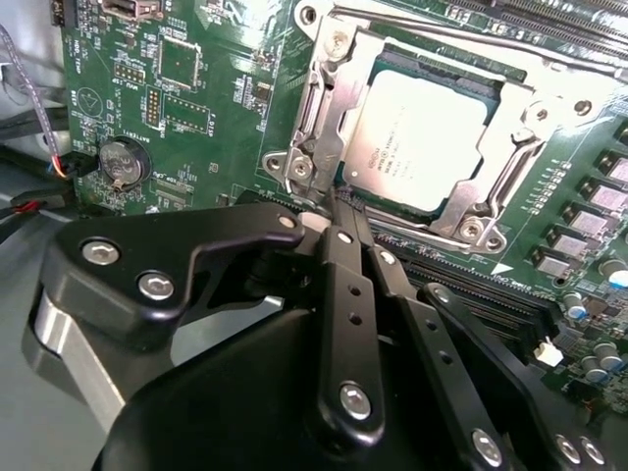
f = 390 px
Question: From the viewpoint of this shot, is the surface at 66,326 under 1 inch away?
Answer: no

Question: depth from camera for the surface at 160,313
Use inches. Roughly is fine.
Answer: 3 inches

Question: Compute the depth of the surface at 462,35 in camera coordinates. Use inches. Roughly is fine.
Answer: 5 inches

